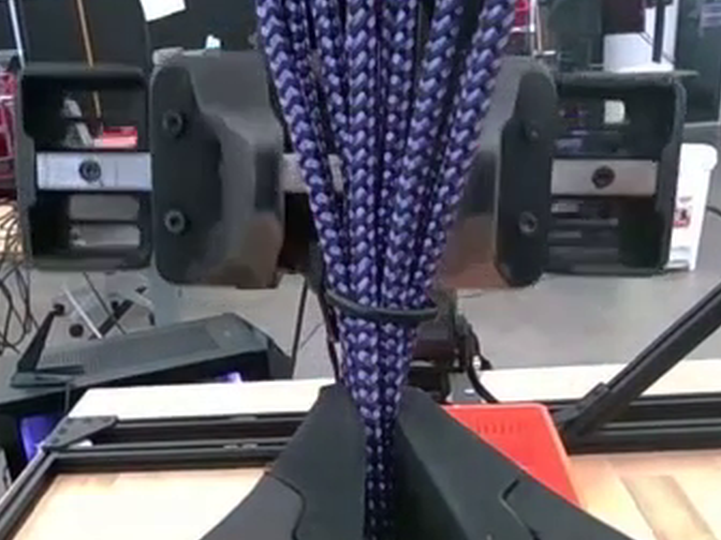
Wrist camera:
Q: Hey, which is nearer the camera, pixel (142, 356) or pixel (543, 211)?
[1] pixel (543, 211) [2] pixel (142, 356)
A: 1
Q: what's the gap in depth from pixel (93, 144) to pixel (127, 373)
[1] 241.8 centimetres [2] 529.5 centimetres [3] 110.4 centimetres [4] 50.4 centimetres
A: 3
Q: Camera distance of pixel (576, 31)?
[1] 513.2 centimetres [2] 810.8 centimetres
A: 1
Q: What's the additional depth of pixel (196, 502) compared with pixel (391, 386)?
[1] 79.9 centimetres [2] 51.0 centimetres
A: 2
